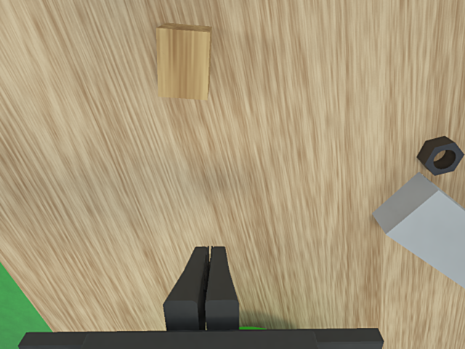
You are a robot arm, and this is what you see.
Which way is the nut from the fingertips, left or right, and how far?
7.1 inches right
Which way is the block at (427,225) from the fingertips, left or right, and how far?
6.6 inches right
Which way is the block at (184,60) from the fingertips, left or right, and how far?
0.7 inches left
Which way is the point at (298,324) from the fingertips, left or right, and how far?
3.4 inches right
